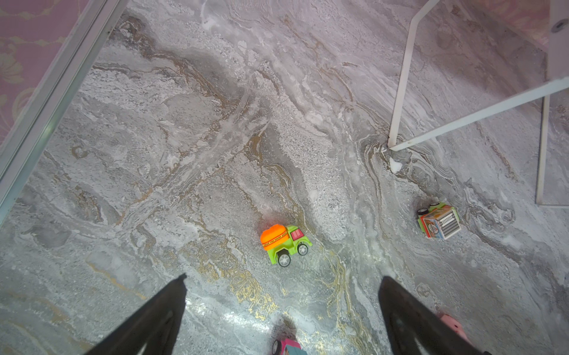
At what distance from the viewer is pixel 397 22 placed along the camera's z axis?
30.7cm

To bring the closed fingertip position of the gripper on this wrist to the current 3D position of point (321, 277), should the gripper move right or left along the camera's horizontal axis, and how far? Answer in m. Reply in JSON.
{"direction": "right", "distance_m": 0.047}

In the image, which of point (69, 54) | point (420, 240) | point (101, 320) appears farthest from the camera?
point (420, 240)

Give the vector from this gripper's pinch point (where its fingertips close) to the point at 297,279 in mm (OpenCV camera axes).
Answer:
(18, 65, 139)

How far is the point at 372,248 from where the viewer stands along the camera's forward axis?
258mm

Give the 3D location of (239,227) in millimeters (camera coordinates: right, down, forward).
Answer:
(-49, 56, 227)

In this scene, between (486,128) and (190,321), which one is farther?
(486,128)

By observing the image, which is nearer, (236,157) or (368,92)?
(236,157)

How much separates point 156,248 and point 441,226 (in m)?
0.324

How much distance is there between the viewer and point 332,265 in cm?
24.5

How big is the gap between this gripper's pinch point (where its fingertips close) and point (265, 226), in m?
0.139

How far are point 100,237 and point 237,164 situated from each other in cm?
15.2

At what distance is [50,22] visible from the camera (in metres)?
0.218

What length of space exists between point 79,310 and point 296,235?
218mm

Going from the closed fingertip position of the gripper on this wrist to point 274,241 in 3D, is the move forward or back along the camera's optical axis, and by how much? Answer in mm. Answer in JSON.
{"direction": "forward", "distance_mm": 113}

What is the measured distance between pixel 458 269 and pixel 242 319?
0.299 m

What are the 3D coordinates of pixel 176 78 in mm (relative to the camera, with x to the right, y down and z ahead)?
(-123, -104, 231)

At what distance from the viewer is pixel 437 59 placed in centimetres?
31.6

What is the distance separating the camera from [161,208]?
0.699 feet

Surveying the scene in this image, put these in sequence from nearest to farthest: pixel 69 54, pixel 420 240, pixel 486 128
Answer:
pixel 69 54 → pixel 420 240 → pixel 486 128

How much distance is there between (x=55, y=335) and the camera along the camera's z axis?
18.4cm

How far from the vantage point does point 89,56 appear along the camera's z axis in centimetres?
21.6

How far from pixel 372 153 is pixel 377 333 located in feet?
0.698

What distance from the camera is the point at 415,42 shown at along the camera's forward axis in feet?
1.019

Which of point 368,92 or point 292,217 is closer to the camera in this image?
point 292,217

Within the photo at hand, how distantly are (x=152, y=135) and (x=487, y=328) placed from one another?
1.637 feet

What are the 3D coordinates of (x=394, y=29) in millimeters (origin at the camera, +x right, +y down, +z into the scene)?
(171, -208, 305)
